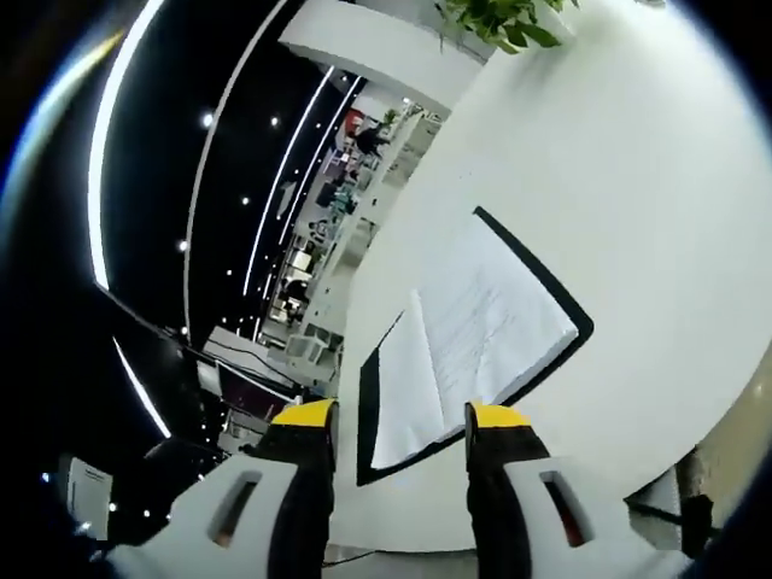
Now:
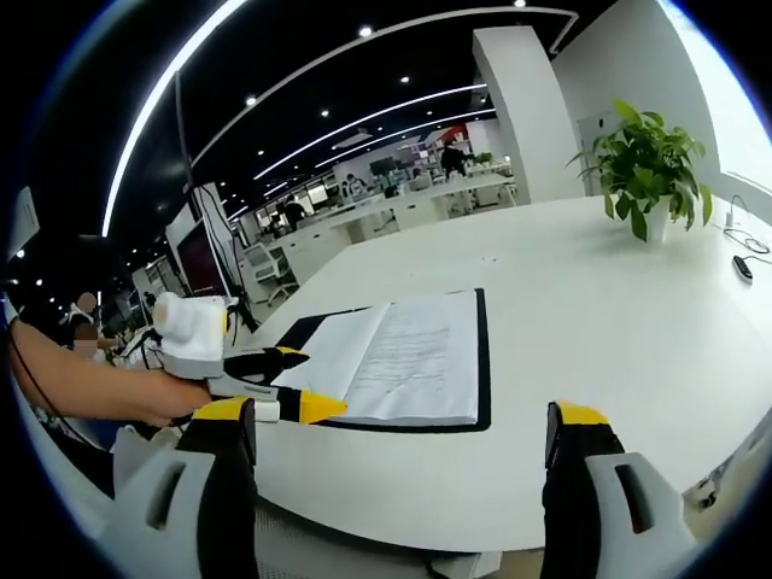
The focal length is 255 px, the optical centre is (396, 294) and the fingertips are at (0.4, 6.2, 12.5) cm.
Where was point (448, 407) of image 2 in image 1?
[539, 338]
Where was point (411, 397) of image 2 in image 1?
[500, 359]
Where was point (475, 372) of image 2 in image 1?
[536, 281]
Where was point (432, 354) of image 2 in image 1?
[486, 302]
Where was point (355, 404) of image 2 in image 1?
[455, 408]
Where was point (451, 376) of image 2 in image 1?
[519, 307]
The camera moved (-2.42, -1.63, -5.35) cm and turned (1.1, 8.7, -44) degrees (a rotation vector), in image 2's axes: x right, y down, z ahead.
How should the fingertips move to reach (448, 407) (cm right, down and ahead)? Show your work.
Same point in image 1: (539, 338)
Lens distortion: too large to triangulate
Depth ≈ 26.9 cm
Right of the camera ≈ 6.0 cm
Down from the camera ≈ 13.0 cm
From the fingertips = (right, down, depth) - fingertips = (6.0, 13.0, 26.9) - (0.4, 6.2, 12.5) = (5.6, 6.8, 14.4) cm
Between the fingers? no
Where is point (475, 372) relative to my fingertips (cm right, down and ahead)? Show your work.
Same point in image 1: (536, 281)
Lens distortion: too large to triangulate
Depth ≈ 30.5 cm
Right of the camera ≈ 10.2 cm
Down from the camera ≈ 9.9 cm
From the fingertips = (right, down, depth) - fingertips = (10.2, 9.9, 30.5) - (0.4, 6.2, 12.5) = (9.8, 3.7, 18.0) cm
Between the fingers? no
